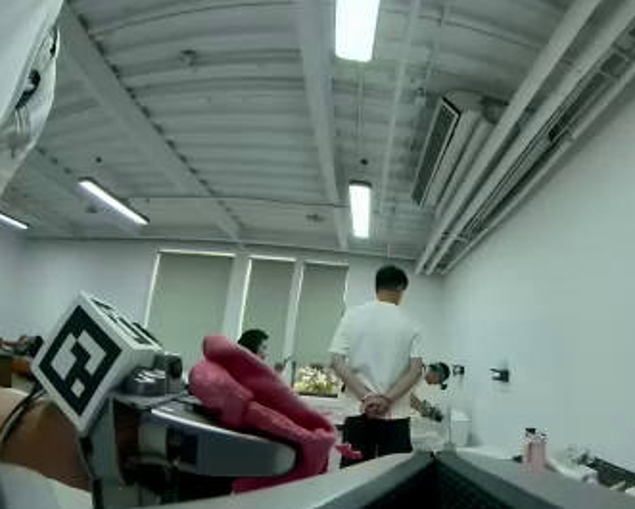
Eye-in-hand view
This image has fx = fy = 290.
What's the camera's distance to the spot at pixel <449, 404>, in centimeters? Answer in a sentence.
=> The depth is 333 cm.
Camera distance of the spot at pixel <409, 216>, in centimeters? Tell me briefly.
=> Looks like 382 cm.
Report the depth value at the spot at pixel <493, 52>. I need it in centimeters. Tell me briefly.
=> Depth: 142 cm.
What is the distance between the spot at pixel <419, 354> and the spot at pixel <363, 258>, measured point to point, in centimeters? Tell me briefly.
=> About 354 cm, straight-line.
What distance separates the spot at pixel <409, 216> from the spot at pixel <599, 241>, in centimeters? Tell me briefly.
=> About 280 cm apart.
